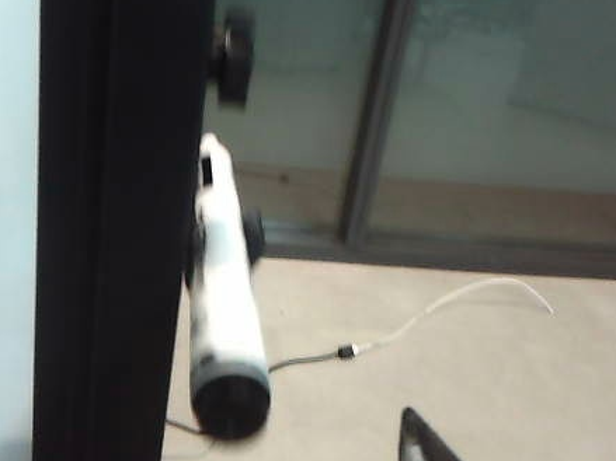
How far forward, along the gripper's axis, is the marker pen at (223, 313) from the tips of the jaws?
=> Approximately 3 cm.
